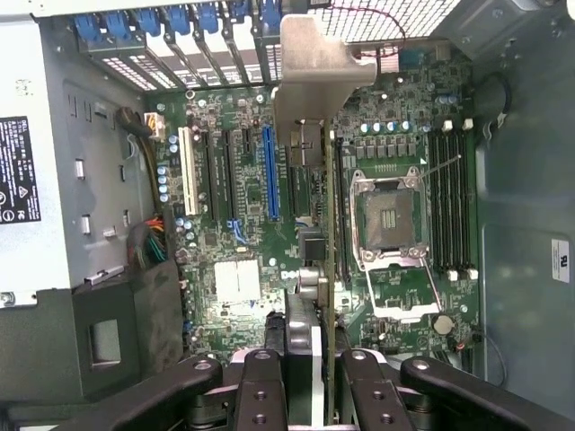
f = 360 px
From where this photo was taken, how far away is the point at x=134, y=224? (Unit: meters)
Approx. 0.318 m

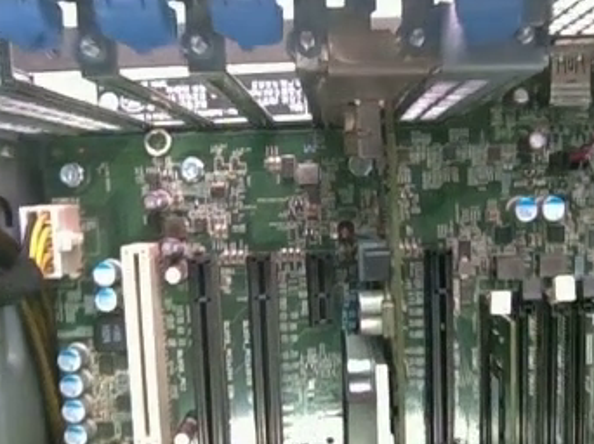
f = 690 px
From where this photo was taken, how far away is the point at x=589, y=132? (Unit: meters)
Approx. 0.233 m

